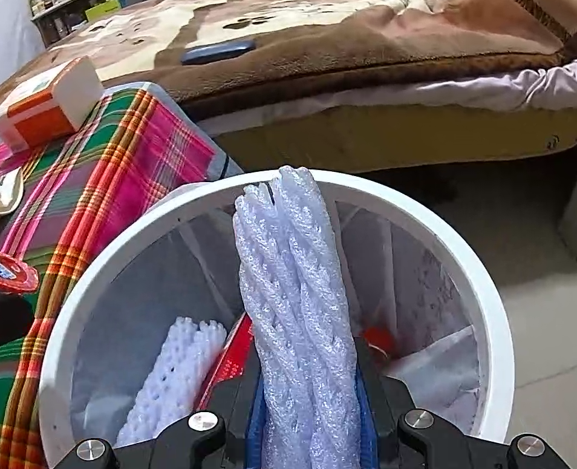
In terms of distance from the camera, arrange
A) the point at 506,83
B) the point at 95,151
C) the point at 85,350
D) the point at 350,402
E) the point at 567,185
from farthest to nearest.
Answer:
1. the point at 567,185
2. the point at 506,83
3. the point at 95,151
4. the point at 85,350
5. the point at 350,402

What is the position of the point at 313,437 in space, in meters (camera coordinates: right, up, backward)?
(0.006, -0.050, -0.083)

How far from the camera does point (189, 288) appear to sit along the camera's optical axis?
9.98 inches

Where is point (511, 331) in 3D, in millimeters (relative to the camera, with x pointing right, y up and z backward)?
(446, -188, -630)

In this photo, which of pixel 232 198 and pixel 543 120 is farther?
pixel 543 120

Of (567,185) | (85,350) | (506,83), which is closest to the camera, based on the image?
(85,350)

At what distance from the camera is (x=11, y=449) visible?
13.1 centimetres

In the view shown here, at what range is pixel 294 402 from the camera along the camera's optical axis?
87 mm

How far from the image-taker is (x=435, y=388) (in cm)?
18.7

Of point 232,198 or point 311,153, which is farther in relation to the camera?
point 311,153

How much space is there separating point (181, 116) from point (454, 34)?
1.670ft

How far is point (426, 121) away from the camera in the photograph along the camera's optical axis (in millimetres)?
585

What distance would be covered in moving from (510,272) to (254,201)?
30.98 inches

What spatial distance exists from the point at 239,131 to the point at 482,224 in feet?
2.02

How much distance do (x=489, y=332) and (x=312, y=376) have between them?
0.10 meters

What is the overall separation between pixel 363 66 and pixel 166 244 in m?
0.44

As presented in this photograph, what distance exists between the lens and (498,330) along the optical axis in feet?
0.46

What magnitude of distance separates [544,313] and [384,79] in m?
0.57

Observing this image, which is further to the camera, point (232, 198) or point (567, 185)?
point (567, 185)

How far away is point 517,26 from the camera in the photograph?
57.8cm

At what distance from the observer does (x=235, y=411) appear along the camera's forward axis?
3.12 inches

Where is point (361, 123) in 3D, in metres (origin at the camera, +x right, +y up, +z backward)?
(0.118, 0.184, -0.589)

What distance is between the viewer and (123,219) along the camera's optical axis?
294 millimetres
